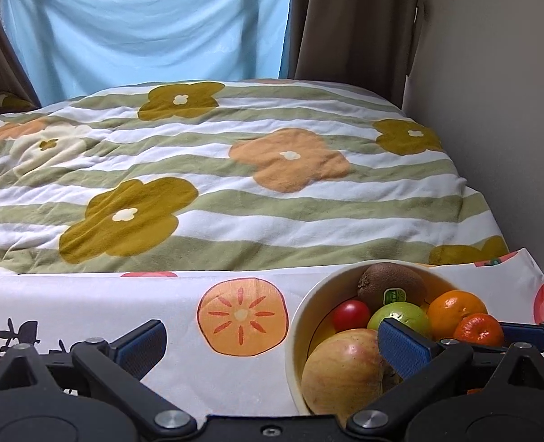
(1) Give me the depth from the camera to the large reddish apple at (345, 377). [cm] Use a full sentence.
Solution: From the viewpoint of this photo, the large reddish apple at (345, 377) is 18.5 cm away.
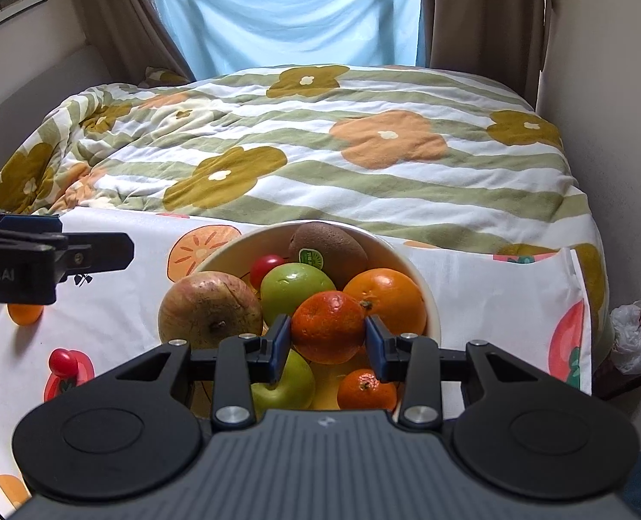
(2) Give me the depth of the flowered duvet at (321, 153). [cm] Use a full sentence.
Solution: From the viewpoint of this photo, the flowered duvet at (321, 153) is 70.0 cm away.
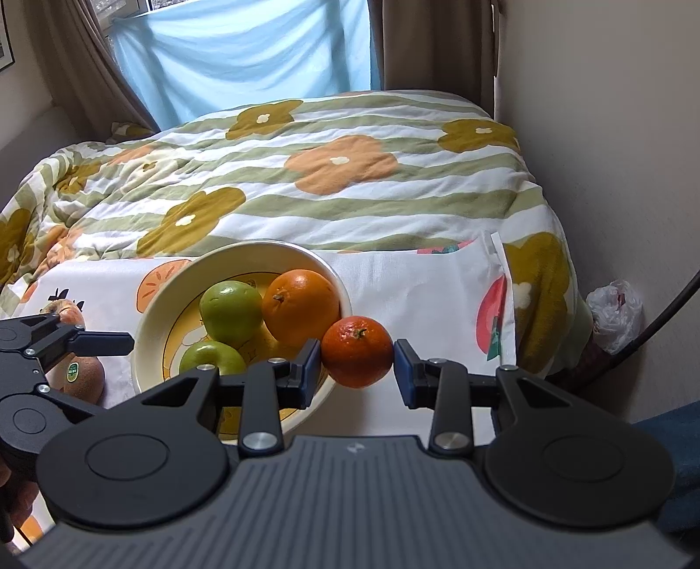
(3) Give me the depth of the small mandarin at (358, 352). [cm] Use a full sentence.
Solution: From the viewpoint of this photo, the small mandarin at (358, 352) is 13.2 cm away.
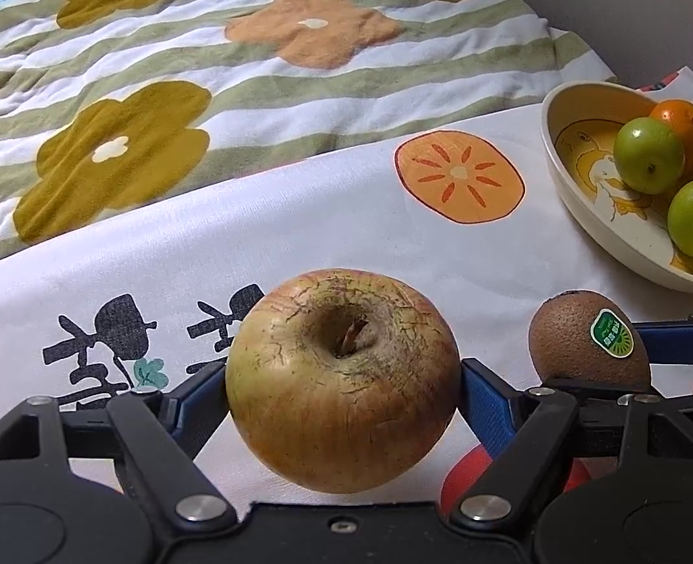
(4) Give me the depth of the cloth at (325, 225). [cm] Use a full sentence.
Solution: From the viewpoint of this photo, the cloth at (325, 225) is 26.4 cm away.
